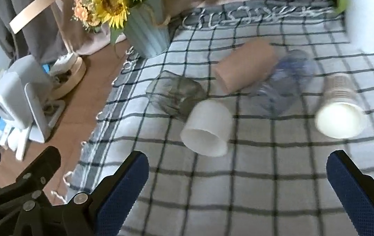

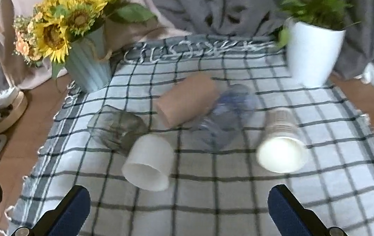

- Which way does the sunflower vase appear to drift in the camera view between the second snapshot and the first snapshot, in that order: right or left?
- right
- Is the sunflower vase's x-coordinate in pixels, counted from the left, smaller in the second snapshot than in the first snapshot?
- yes
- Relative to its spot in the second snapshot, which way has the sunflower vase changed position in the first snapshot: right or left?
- right
